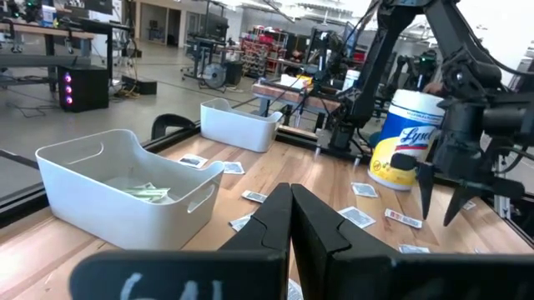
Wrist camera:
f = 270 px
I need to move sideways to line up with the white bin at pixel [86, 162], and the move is 0.267 metres left.
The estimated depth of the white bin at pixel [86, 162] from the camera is 0.376 metres.
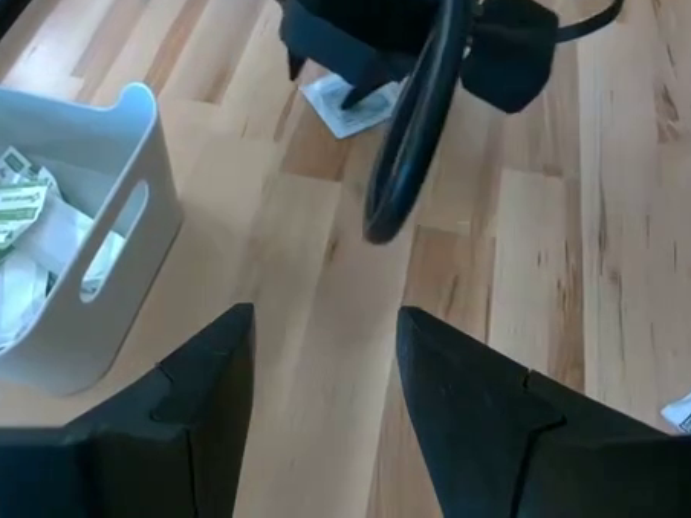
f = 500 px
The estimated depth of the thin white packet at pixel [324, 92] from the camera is 0.325 metres.
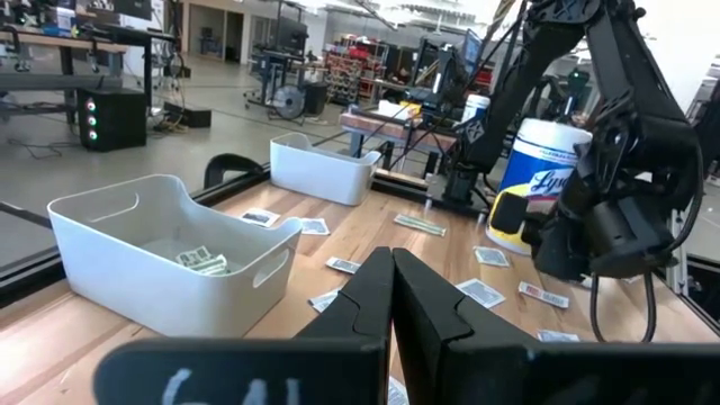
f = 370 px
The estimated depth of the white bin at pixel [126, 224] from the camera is 0.388 metres.
